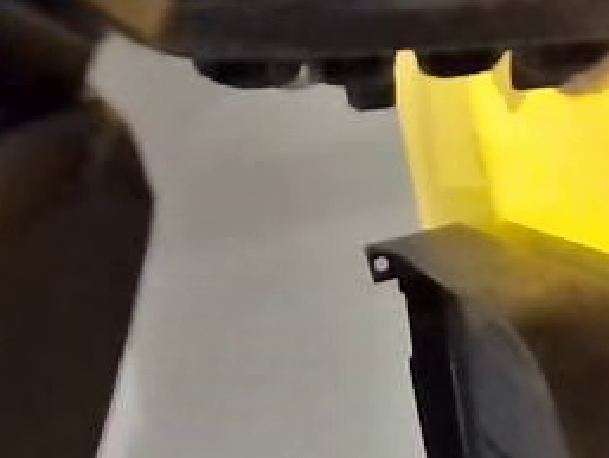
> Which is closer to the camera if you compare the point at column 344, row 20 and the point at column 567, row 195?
point at column 344, row 20
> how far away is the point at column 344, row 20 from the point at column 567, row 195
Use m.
0.196
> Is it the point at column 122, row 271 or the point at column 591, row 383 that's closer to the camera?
point at column 122, row 271
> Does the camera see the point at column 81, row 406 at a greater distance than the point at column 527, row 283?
no
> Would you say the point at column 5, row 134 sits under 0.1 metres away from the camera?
yes
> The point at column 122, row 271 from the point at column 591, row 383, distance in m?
0.109
